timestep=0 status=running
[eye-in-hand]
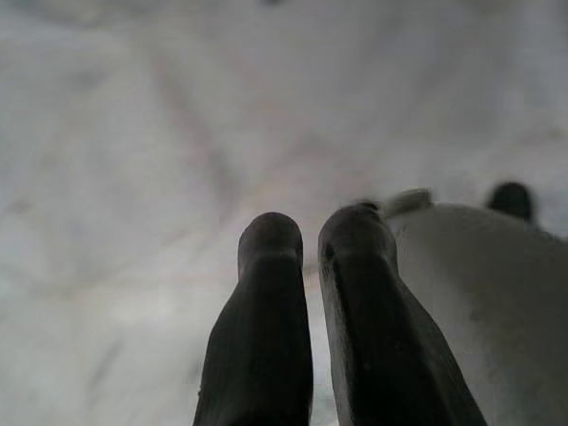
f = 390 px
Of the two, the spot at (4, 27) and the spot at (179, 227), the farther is the spot at (4, 27).
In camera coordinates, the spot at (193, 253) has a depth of 63.0 cm.
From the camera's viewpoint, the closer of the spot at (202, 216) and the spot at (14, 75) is the spot at (202, 216).
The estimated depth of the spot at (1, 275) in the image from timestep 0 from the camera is 75.2 cm.
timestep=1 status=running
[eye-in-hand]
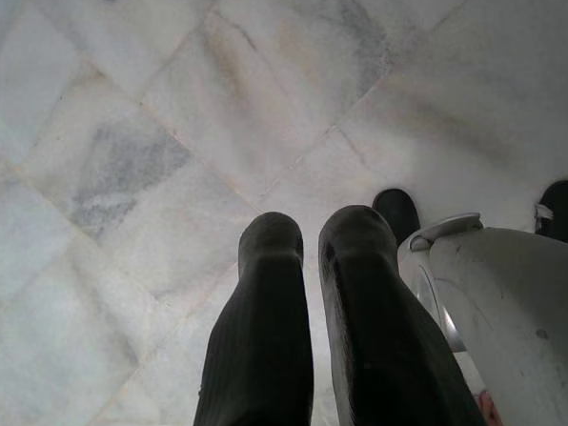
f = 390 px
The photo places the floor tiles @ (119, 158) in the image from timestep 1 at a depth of 66.2 cm.
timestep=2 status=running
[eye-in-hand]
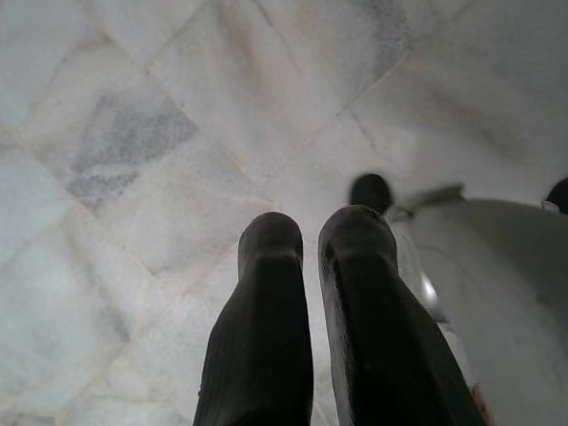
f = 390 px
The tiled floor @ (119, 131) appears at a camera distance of 64.0 cm.
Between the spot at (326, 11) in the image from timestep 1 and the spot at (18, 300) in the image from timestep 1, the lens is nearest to the spot at (326, 11) in the image from timestep 1.
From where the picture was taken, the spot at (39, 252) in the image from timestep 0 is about 73.6 cm away.
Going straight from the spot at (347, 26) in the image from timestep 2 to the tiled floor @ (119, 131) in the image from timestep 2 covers 39.8 cm.
